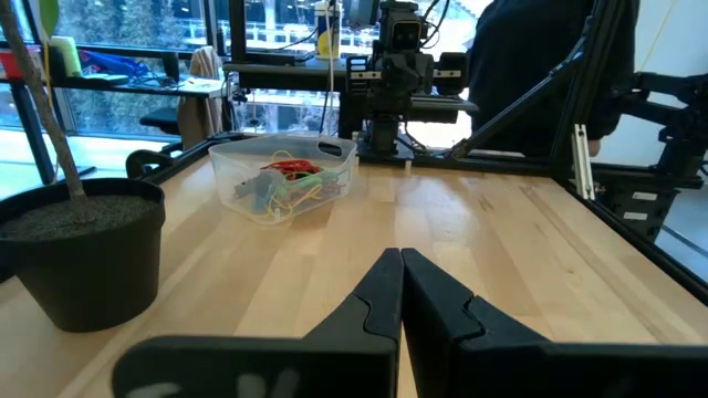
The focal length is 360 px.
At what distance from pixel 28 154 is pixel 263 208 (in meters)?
3.785

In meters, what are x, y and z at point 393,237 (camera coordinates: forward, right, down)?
(0.468, 0.047, 0.045)

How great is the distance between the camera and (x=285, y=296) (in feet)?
1.138

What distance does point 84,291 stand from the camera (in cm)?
26.9

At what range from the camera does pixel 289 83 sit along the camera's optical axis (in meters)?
1.062

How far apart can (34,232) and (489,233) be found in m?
0.481

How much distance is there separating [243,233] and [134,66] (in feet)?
7.609

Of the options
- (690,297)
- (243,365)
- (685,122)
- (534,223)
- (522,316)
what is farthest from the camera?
(685,122)

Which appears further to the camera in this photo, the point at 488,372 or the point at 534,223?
the point at 534,223

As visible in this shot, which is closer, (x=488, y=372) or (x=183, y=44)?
(x=488, y=372)

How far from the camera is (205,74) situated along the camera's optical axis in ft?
7.507

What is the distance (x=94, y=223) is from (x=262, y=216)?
21.0cm

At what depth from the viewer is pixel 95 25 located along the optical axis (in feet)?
9.392

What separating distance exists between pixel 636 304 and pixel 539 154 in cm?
57.7

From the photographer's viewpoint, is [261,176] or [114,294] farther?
[261,176]

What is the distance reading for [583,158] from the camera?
0.667 metres

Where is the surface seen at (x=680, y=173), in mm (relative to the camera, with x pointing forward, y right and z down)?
(706, 645, -60)

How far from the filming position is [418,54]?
1.709ft

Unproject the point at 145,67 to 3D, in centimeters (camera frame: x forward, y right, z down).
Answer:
(224.8, -134.2, -85.5)

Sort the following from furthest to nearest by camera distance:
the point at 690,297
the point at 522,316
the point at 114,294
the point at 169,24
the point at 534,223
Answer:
the point at 169,24 > the point at 534,223 > the point at 690,297 > the point at 522,316 > the point at 114,294

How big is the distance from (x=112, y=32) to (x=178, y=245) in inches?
132.76

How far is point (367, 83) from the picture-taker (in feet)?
1.816

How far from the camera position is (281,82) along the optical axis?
1.062m
